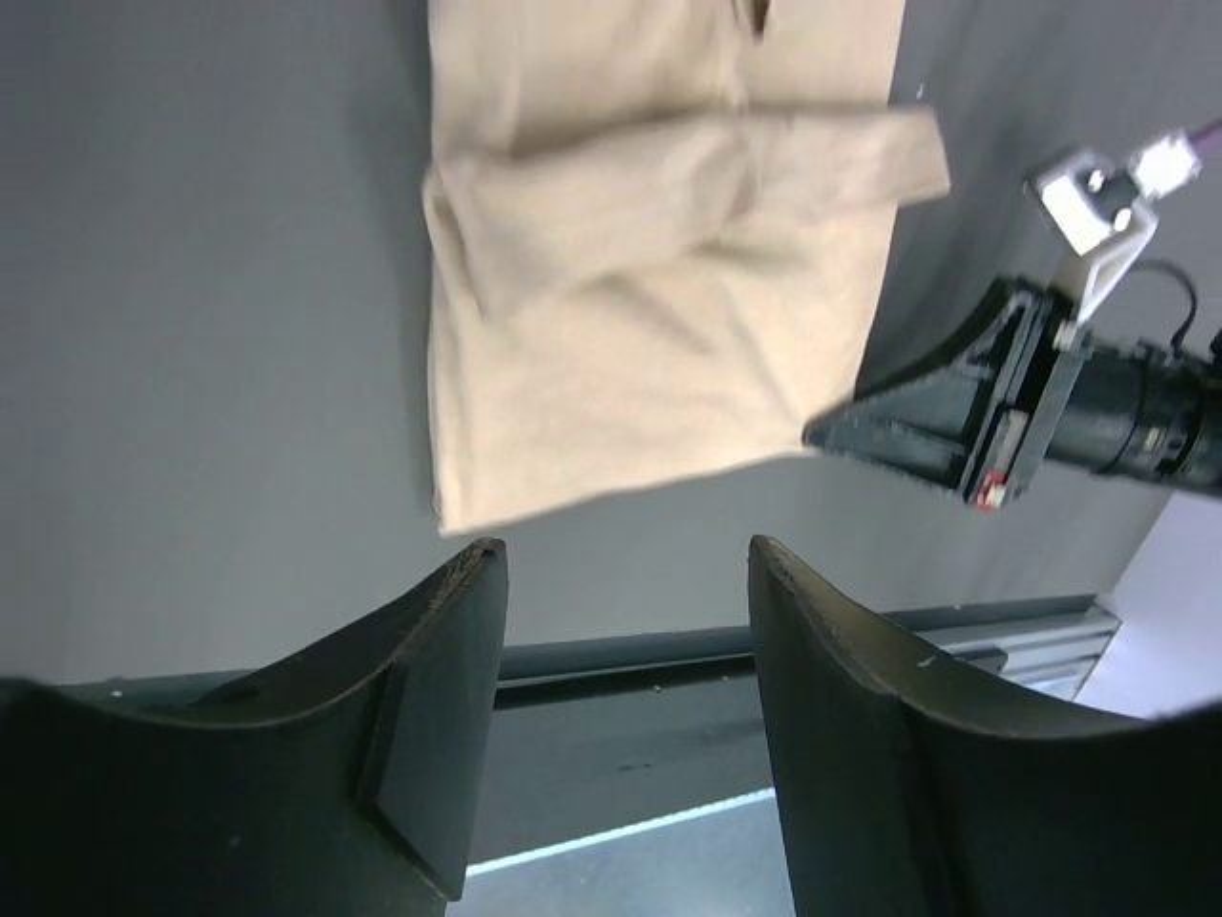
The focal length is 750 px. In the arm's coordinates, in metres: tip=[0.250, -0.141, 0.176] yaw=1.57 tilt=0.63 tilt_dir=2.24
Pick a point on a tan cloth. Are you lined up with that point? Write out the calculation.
Tan cloth: pixel (663, 190)
Spot straight below the gripper: (411, 330)
Gap right in the picture ~ 0.094 m
Gap up in the picture ~ 0.045 m
Picture right, in the arm's axes = (cos(yaw), sin(yaw)) = (cos(1.57), sin(1.57)) = (0.001, 1.000)
Picture up, in the arm's axes = (-sin(yaw), cos(yaw)) = (-1.000, 0.001)
Move = gap right * picture right + gap up * picture up = 0.094 * (0.001, 1.000) + 0.045 * (-1.000, 0.001) = (-0.045, 0.094) m
New position = tip + move = (0.250, -0.141) + (-0.045, 0.094) = (0.205, -0.047) m
Length of the move = sqrt((-0.045)**2 + 0.094**2) = 0.104 m
Lined up (within 0.02 m)? 0.104 >= 0.02, so no
